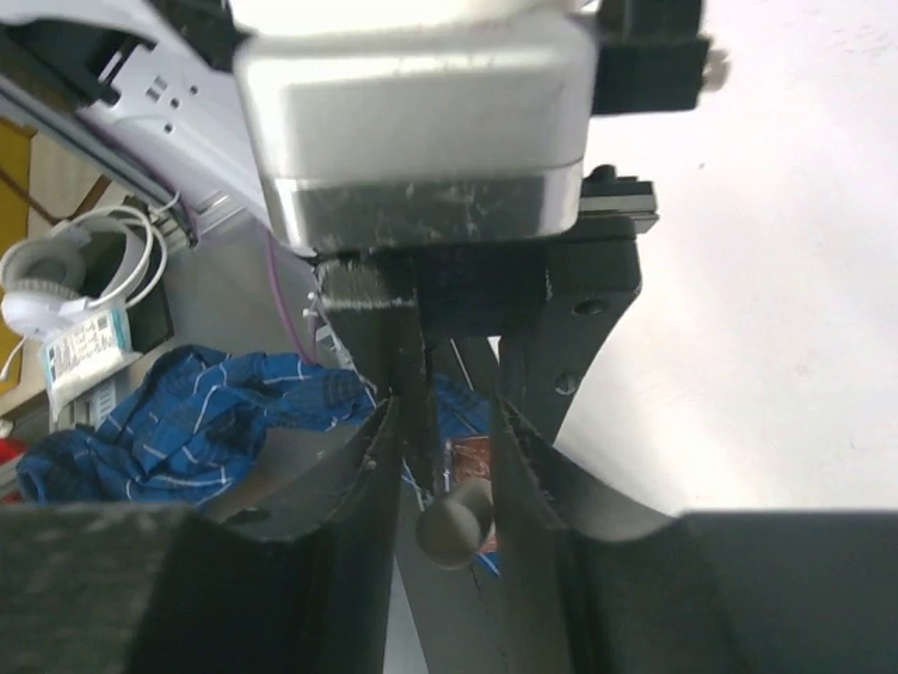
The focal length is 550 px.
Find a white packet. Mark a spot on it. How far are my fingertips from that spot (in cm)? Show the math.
Where the fingertips would meet: at (445, 409), depth ≈ 14.9 cm
White packet: at (86, 354), depth ≈ 69.7 cm
Ahead = object depth - fingertip depth = 69.7 - 14.9 = 54.8 cm
Right of the fingertips ≈ -46.7 cm
Down from the fingertips ≈ -0.5 cm
Total distance = √(ahead² + right² + down²) = √(54.8² + (-46.7)² + (-0.5)²) = 72.0 cm
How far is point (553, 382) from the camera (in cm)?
15.1
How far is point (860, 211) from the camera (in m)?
0.48
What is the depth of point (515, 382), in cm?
16.2
